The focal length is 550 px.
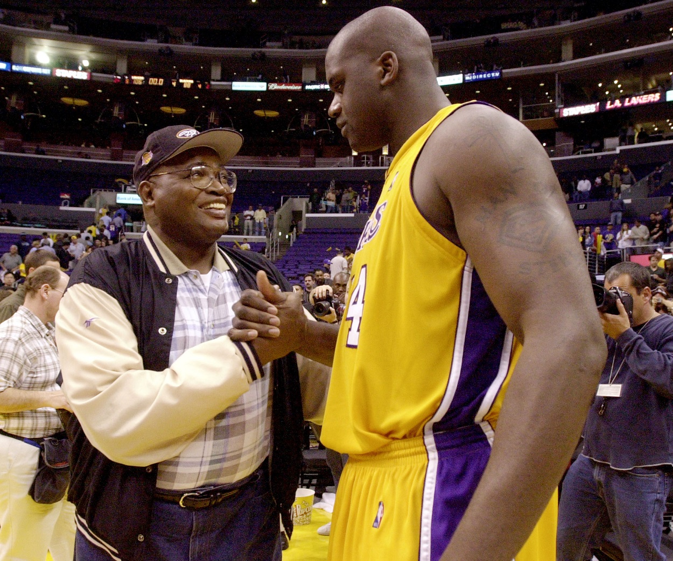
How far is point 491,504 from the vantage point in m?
0.83

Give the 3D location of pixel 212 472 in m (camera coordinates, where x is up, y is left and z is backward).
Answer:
(-0.57, 0.37, -1.65)

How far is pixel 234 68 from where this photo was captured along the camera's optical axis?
25.8 meters

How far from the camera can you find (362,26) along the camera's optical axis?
129 centimetres

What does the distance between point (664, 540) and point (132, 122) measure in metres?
26.3

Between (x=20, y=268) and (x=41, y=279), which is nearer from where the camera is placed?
(x=41, y=279)

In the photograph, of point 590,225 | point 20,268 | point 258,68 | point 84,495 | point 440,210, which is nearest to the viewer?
point 440,210

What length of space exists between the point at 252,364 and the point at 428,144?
76 centimetres

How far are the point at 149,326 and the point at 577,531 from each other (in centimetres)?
287

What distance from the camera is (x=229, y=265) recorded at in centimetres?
202

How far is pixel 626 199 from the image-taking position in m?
18.0

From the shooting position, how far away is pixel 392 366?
1109mm

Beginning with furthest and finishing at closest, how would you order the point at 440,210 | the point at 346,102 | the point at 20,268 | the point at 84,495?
the point at 20,268
the point at 84,495
the point at 346,102
the point at 440,210

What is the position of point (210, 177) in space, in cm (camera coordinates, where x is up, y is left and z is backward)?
(36, 44, -193)

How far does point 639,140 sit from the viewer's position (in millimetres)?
20141

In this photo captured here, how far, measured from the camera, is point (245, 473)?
68.3 inches

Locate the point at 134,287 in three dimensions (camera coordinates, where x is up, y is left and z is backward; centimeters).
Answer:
(-2, 61, -169)

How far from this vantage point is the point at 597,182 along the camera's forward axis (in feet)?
62.9

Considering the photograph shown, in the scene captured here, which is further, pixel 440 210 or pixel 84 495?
pixel 84 495

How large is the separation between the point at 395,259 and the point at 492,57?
2542cm

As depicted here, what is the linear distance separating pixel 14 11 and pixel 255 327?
30.0 meters

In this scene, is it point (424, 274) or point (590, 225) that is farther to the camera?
point (590, 225)

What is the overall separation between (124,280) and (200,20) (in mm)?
29091
